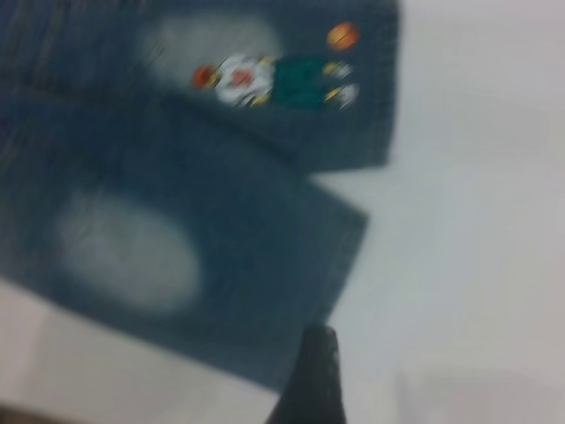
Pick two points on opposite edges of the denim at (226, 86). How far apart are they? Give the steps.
True size ≈ 39.9 cm
Edge pixels: (27, 86), (395, 86)
Size in pixels = 395 − 27 = 368 px
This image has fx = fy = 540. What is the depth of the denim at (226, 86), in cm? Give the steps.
Distance from the camera = focal length × true size ÷ size in pixels = 540 × 39.9 ÷ 368 = 58.5 cm
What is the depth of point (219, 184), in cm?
53.5
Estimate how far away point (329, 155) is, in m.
0.530
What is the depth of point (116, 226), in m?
0.540
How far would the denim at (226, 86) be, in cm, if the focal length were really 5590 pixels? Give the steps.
Distance from the camera = focal length × true size ÷ size in pixels = 5590 × 39.9 ÷ 368 = 606.1 cm
